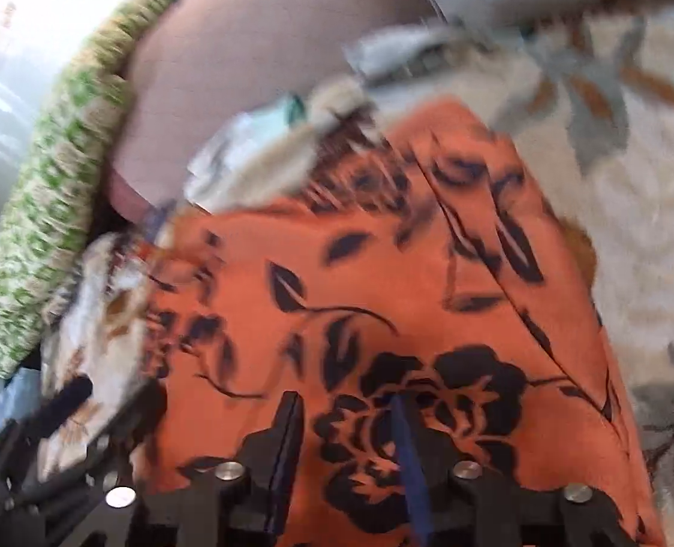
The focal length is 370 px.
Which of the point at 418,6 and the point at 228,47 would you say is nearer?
the point at 418,6

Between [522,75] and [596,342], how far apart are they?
0.212m

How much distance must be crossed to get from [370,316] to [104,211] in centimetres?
54.2

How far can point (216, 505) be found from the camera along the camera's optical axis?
6.2cm

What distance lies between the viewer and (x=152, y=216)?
0.462 metres

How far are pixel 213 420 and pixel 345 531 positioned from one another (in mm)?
87

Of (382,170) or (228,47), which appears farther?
(228,47)

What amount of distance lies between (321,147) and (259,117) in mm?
111

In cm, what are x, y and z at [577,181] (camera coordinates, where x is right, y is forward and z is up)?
(12.9, 16.4, 5.2)

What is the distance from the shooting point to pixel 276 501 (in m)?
0.069

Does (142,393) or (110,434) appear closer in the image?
(110,434)

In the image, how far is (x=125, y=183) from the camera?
450 millimetres

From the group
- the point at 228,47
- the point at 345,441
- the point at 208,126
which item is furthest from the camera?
the point at 208,126

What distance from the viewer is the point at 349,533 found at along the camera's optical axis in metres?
0.104

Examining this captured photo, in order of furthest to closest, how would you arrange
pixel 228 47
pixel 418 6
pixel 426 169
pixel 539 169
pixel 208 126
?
pixel 208 126, pixel 228 47, pixel 418 6, pixel 539 169, pixel 426 169

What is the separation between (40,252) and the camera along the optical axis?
1.369 ft

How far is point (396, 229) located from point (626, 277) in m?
0.112

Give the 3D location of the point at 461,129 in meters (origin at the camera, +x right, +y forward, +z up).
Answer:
(0.056, 0.153, 0.067)

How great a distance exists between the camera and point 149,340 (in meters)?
0.207

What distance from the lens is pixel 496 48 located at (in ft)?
0.762

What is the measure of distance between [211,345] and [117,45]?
435mm

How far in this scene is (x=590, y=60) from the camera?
0.177m

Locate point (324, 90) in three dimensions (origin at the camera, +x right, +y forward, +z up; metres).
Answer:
(-0.014, 0.343, 0.187)
